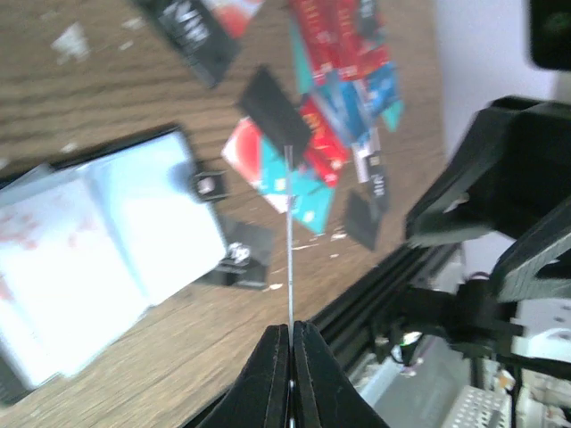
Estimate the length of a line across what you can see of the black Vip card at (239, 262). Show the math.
Physical size ≈ 5.1 cm
Endpoints: (233, 284), (251, 224)
Apparent size = √((251 - 233)² + (284 - 224)²) = 63 px
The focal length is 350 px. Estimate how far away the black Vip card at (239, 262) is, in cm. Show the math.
Distance from the camera = focal length · physical size / apparent size = 350 · 5.1 / 63 = 28.3 cm
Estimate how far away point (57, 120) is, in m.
0.189
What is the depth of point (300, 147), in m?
0.339
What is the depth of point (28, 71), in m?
0.179
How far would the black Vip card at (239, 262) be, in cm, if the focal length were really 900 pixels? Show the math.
Distance from the camera = focal length · physical size / apparent size = 900 · 5.1 / 63 = 72.9 cm
